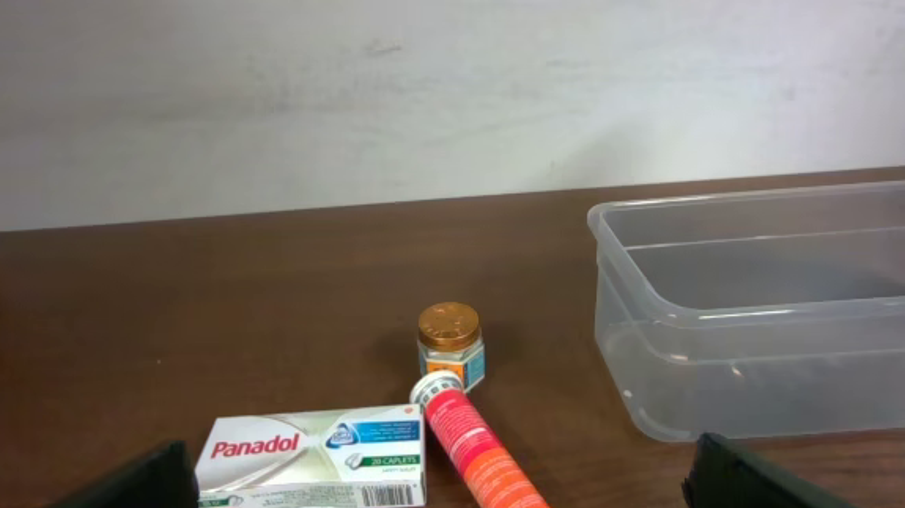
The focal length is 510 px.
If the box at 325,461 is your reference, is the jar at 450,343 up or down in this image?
Up.

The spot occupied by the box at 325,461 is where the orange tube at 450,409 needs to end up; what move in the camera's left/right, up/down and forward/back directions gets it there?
Left: 66 mm / down: 22 mm / back: 22 mm.

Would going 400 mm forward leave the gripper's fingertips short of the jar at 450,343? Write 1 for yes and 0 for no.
0

